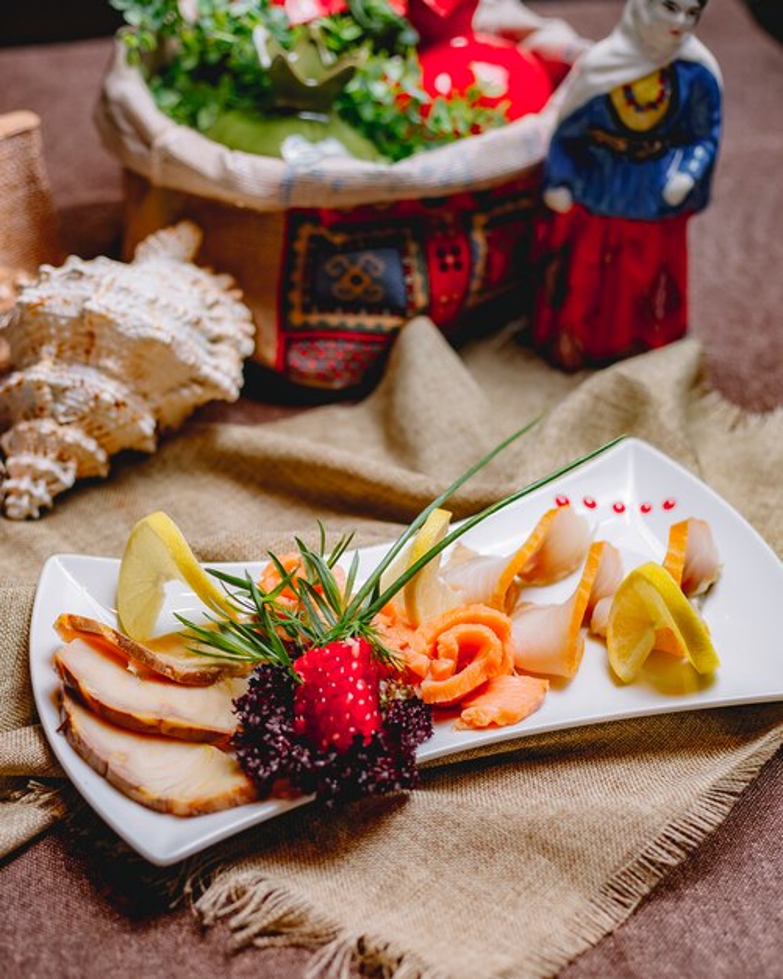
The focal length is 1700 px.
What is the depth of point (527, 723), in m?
0.62
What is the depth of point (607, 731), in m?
0.64
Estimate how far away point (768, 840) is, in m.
0.63
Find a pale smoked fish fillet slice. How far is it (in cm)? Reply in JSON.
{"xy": [157, 767], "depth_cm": 59.4}
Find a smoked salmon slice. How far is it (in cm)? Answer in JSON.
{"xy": [463, 651], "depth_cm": 64.0}
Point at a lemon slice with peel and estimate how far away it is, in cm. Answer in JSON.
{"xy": [155, 571], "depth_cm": 64.5}
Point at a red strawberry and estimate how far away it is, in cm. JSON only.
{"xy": [338, 695], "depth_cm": 59.0}
